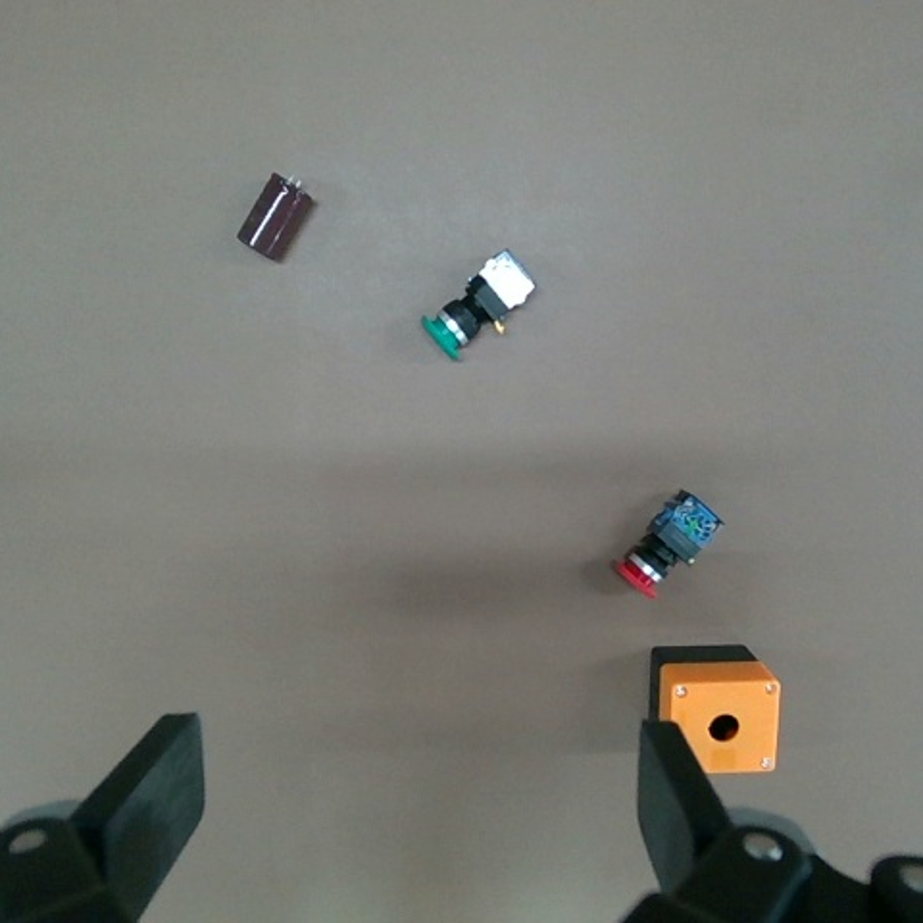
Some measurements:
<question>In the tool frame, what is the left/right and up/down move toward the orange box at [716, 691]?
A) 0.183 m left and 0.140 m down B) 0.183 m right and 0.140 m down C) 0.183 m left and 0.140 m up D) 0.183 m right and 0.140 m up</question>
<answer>B) 0.183 m right and 0.140 m down</answer>
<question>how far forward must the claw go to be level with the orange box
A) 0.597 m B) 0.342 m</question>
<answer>B) 0.342 m</answer>
